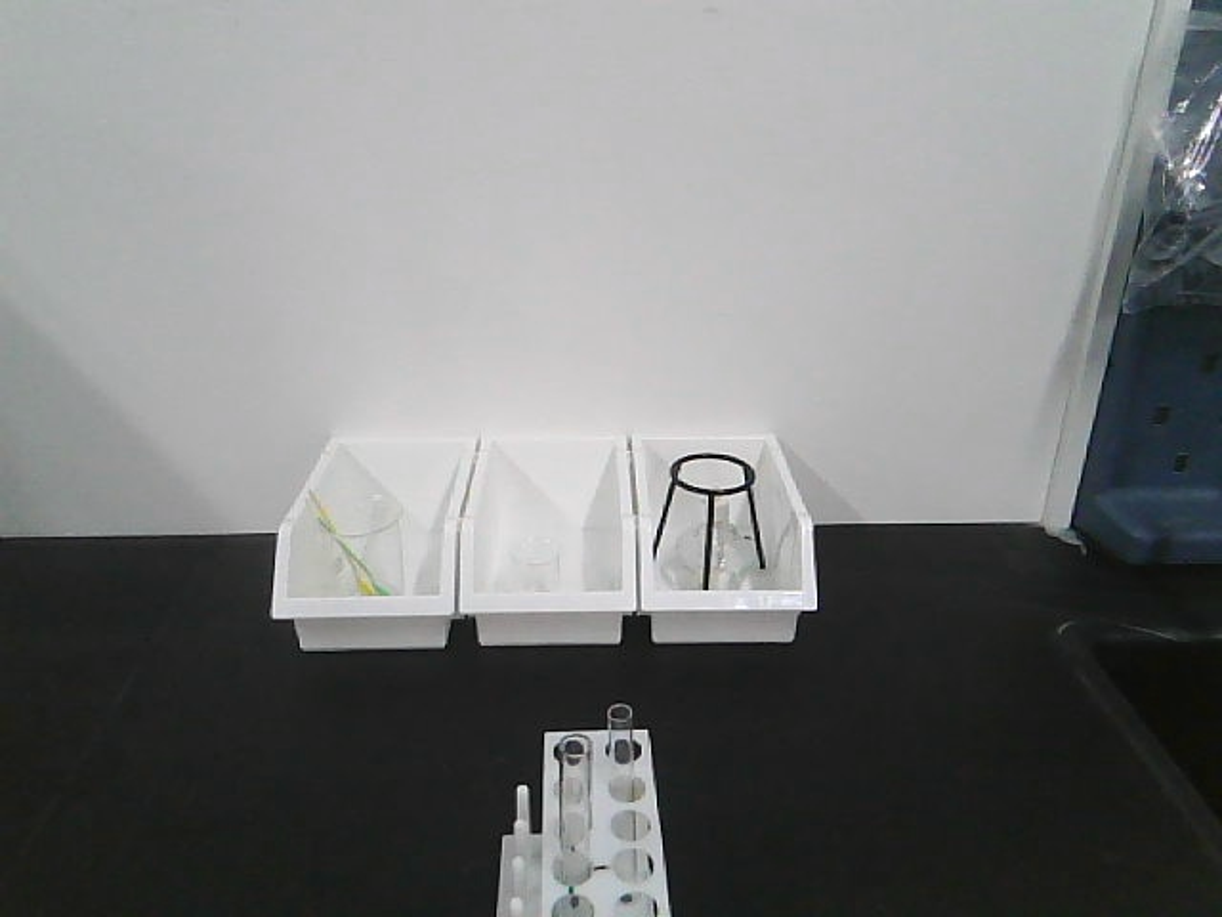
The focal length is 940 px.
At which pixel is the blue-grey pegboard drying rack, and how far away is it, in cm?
(1150, 488), 100.8 cm
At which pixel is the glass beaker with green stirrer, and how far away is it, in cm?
(369, 535), 100.3 cm
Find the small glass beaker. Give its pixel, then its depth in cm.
(533, 560), 96.6 cm
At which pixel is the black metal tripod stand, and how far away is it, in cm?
(745, 486), 99.6 cm
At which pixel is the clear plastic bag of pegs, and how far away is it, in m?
(1177, 262), 0.840 m
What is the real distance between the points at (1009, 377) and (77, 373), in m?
0.96
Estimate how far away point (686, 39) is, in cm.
84.8
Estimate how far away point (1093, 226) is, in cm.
92.2
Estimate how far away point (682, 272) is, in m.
0.93
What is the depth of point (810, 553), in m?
0.82
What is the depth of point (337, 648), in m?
0.85
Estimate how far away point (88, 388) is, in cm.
96.5
